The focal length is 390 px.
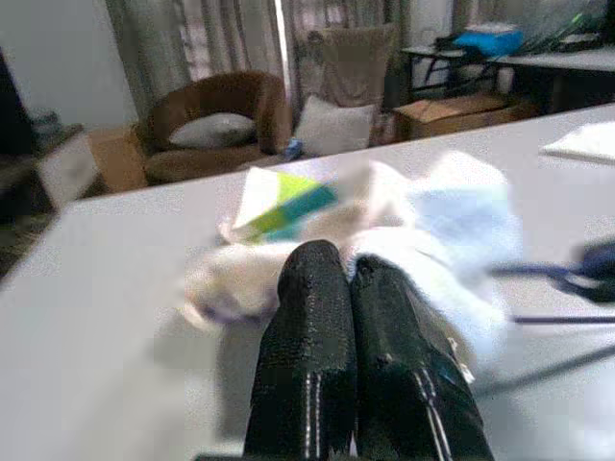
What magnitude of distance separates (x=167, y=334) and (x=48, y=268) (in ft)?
0.754

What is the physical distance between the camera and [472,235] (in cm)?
14.9

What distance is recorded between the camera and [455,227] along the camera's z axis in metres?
0.147

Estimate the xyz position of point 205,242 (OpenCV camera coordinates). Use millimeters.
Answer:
(-121, 12, 452)

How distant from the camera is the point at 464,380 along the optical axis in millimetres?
63

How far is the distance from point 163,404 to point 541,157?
0.583 meters

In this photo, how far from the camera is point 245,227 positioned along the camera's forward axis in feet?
1.133

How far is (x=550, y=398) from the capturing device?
22.6 centimetres

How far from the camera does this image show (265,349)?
2.64 inches

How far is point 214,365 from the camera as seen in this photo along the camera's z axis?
28.1 centimetres

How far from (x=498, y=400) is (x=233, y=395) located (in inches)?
6.47

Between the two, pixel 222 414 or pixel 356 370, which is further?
pixel 222 414

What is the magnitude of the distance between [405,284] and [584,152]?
61.3 cm

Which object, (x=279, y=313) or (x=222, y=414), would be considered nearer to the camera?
(x=279, y=313)

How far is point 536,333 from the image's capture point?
0.885 ft

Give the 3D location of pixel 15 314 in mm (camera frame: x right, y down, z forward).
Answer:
(-283, 79, 373)

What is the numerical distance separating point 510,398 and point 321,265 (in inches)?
8.27

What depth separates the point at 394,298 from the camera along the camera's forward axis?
0.233 ft

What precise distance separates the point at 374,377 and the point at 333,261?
0.028m

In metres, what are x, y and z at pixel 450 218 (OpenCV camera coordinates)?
(0.053, -0.005, 0.146)
